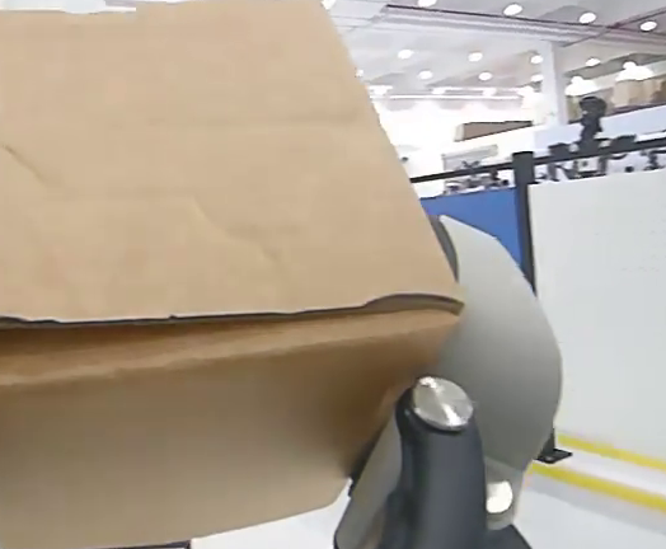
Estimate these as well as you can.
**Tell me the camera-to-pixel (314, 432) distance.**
10.0 cm

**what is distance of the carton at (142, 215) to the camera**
8.8 cm

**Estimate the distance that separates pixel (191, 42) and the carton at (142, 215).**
4.3 cm

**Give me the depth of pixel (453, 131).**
735.4 cm

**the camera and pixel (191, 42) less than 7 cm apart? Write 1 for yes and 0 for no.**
0

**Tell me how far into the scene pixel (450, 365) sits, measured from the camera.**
9.7 cm

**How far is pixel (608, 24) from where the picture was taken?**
774.0 cm

